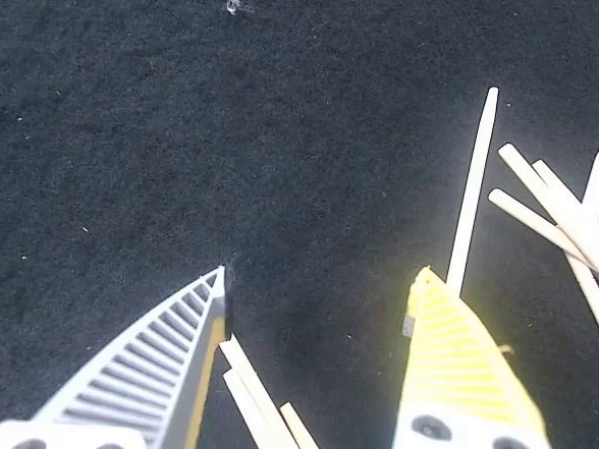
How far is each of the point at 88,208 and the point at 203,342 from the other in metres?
0.09

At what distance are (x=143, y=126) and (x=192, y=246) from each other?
0.177 ft

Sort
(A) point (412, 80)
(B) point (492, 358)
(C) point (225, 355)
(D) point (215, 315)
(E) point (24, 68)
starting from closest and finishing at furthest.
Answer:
(B) point (492, 358) → (D) point (215, 315) → (C) point (225, 355) → (E) point (24, 68) → (A) point (412, 80)

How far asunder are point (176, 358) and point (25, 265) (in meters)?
0.09

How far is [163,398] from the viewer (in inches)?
3.49

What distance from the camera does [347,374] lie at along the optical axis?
16.4cm

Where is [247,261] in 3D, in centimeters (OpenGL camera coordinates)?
(-1.9, -1.4, -17.1)

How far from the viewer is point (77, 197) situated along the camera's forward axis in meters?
0.17

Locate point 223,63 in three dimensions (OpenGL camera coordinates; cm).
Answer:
(-3.3, 7.0, -19.8)

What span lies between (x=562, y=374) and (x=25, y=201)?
204mm

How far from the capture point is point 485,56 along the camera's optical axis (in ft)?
0.73

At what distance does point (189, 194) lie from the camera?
17.6 cm

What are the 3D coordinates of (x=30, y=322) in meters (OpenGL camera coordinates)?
(-0.090, -0.033, -0.152)

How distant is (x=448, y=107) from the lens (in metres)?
0.21

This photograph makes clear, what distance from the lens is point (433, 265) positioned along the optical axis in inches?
7.16

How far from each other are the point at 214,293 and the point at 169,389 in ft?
0.11

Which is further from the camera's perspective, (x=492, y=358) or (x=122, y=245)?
(x=122, y=245)

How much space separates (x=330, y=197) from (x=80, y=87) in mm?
110

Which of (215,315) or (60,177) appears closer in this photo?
(215,315)

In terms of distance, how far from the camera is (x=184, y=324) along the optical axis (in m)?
0.11

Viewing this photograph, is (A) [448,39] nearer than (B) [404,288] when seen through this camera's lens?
No

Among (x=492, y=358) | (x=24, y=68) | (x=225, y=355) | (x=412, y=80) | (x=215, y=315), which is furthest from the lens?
(x=412, y=80)

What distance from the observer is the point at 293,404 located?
0.16 m
